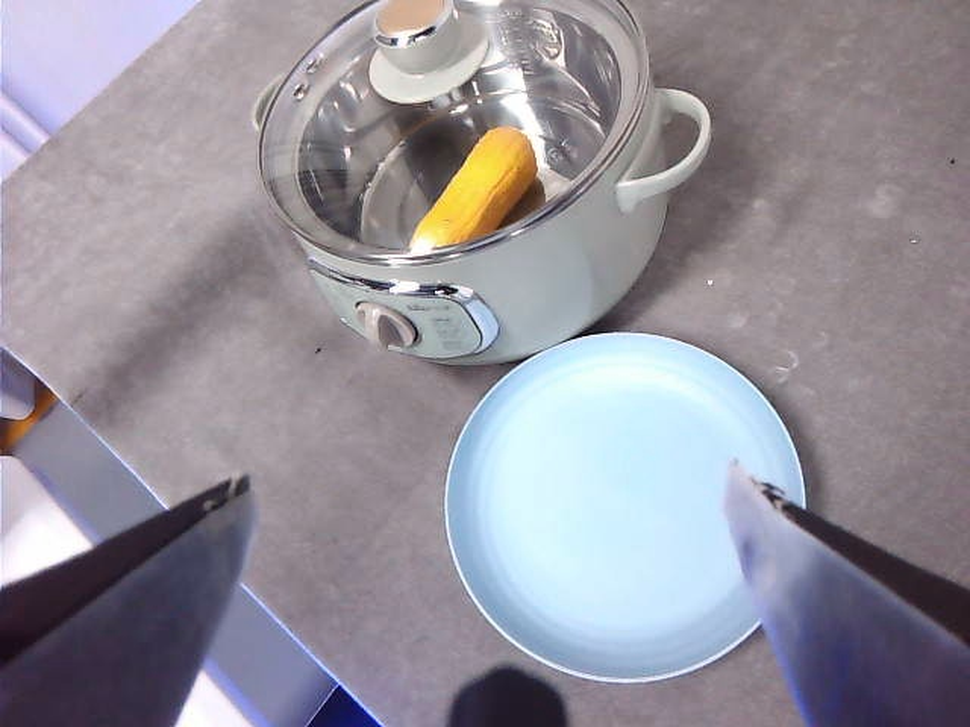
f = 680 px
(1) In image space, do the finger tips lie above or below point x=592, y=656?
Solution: above
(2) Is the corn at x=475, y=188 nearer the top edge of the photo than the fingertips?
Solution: yes
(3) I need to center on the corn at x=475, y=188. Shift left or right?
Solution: left
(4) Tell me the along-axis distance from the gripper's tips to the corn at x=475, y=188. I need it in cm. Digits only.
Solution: 33.4
